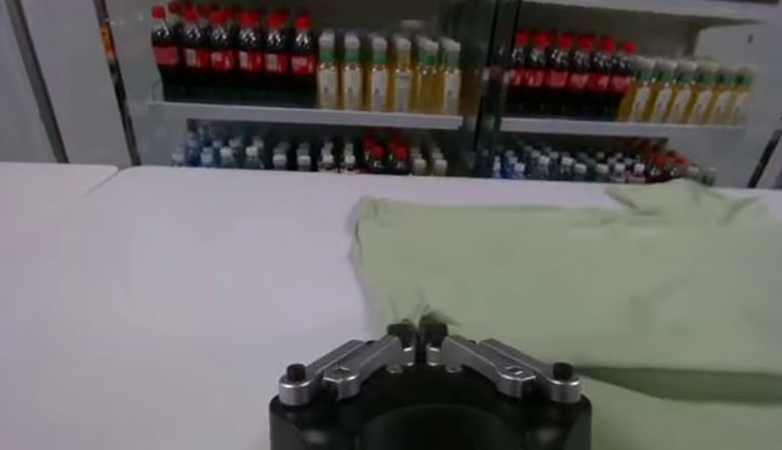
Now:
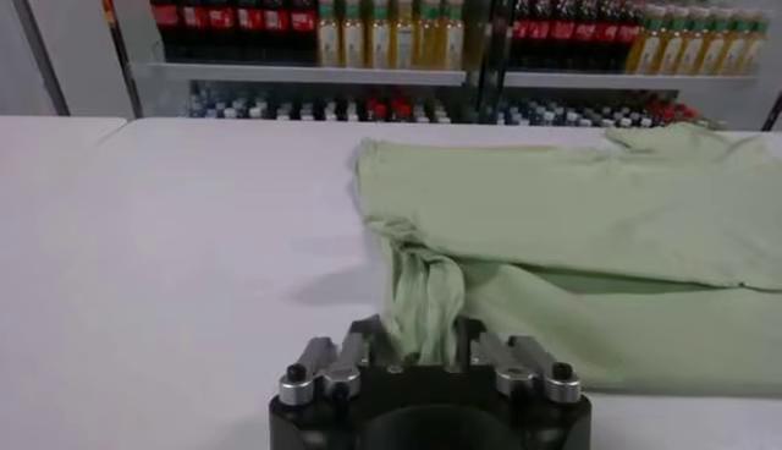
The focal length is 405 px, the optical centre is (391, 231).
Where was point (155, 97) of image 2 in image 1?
[151, 132]
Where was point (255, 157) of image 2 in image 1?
[250, 212]
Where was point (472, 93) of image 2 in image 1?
[468, 136]
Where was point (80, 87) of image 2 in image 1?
[76, 120]
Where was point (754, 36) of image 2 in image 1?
[740, 88]
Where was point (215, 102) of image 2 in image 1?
[212, 139]
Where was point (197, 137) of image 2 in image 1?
[190, 188]
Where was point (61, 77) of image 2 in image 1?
[59, 111]
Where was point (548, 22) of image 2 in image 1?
[542, 71]
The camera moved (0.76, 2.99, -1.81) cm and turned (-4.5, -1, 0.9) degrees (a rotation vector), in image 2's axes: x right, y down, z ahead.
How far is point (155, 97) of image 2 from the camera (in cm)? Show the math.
In image 1: (151, 132)
Lens distortion: small
Corrected for the turn = (151, 132) rotated by (4.5, 1, -0.9) degrees = (153, 103)
Shift in y = 103 - 97 = 6 px, too small to triangulate
Estimated depth ≈ 112.0 cm
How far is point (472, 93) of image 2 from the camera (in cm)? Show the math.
In image 1: (468, 136)
Lens distortion: small
Corrected for the turn = (468, 136) rotated by (4.5, 1, -0.9) degrees = (475, 100)
Shift in y = 100 - 93 = 7 px, too small to triangulate
Estimated depth ≈ 117.5 cm
